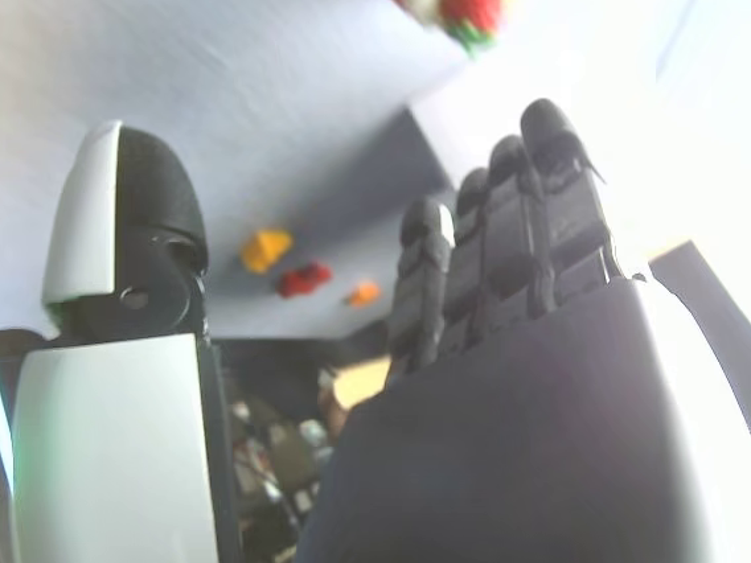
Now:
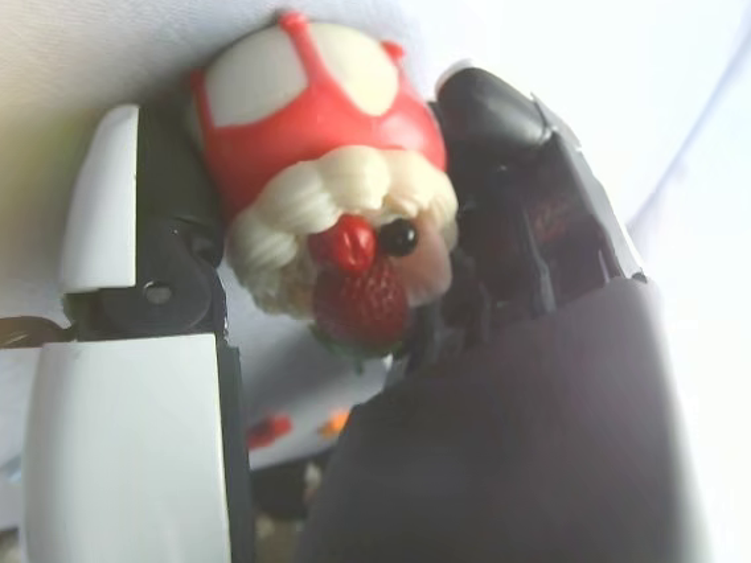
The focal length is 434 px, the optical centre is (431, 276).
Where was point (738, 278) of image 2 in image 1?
[734, 135]
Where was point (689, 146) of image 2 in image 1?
out of view
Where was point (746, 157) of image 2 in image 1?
[748, 6]
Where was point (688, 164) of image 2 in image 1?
[697, 20]
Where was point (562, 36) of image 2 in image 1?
out of view
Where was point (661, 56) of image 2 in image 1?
out of view
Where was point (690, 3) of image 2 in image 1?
out of view
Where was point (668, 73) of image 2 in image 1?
out of view
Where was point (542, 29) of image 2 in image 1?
out of view
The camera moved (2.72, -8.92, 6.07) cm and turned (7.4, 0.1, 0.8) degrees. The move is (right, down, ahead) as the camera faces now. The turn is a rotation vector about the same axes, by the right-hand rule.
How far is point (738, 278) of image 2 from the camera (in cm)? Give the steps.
Match in image 1: (734, 135)
Lens distortion: small
Without the rotation = (734, 135) rotated by (-7.4, -0.1, -0.8) degrees = (721, 191)
Disparity in y = 191 - 278 = -87 px
Pixels from centre = 191 - 276 = -85 px
Depth = (focal length × move down - pixels from centre × move ahead) / disparity = (434 × (-8.92) - (-85) × 6.07) / (-87) = (-3871.28 - (-515.95)) / (-87) = -3355.33 / (-87) = 38.6 cm
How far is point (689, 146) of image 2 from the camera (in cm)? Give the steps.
Match in image 1: out of view, so can't triangulate
Depth ≈ 32.9 cm
